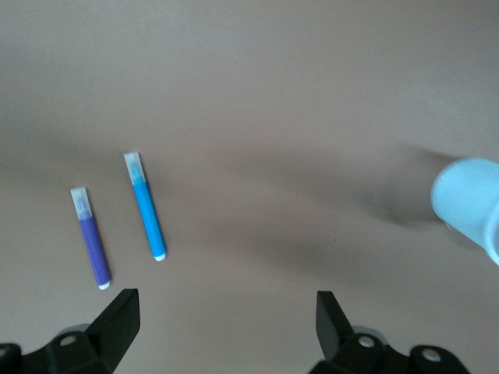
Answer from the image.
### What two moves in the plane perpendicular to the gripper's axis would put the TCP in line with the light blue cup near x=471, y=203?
right 21.7 cm, then up 3.2 cm

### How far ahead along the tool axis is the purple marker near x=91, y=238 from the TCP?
19.3 cm

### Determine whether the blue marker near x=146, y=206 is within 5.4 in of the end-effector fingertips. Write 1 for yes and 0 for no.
0

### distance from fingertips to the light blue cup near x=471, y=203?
24.8 cm

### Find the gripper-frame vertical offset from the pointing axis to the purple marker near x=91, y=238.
down 2.2 cm

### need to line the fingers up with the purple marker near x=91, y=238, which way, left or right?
left

